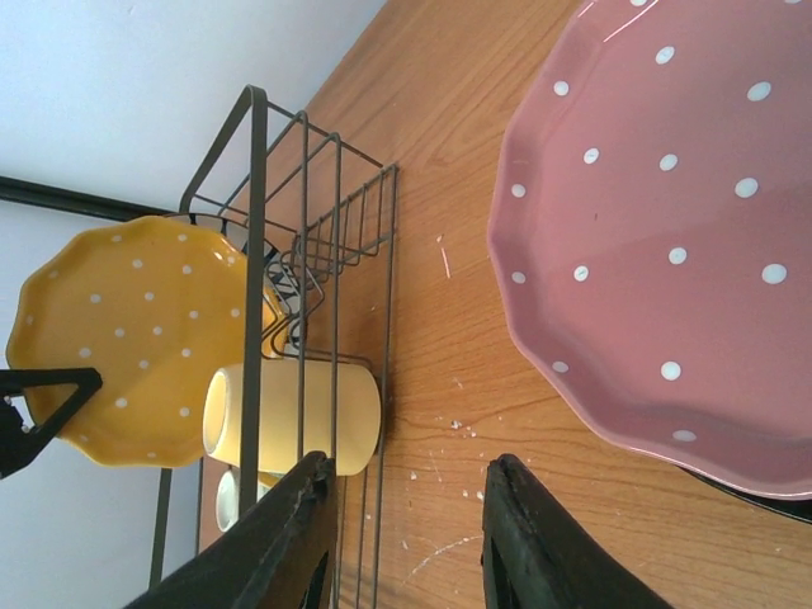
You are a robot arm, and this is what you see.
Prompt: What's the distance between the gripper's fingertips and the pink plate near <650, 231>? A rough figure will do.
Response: The gap is 5 inches.

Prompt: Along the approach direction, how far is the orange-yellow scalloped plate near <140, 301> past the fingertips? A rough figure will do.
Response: 11 inches ahead.

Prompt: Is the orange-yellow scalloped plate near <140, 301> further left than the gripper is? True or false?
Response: true

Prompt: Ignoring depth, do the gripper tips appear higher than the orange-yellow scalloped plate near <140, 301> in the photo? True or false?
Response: False.

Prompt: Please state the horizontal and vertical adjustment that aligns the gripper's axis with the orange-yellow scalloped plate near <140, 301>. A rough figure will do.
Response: It's 8 inches to the left and 4 inches down.

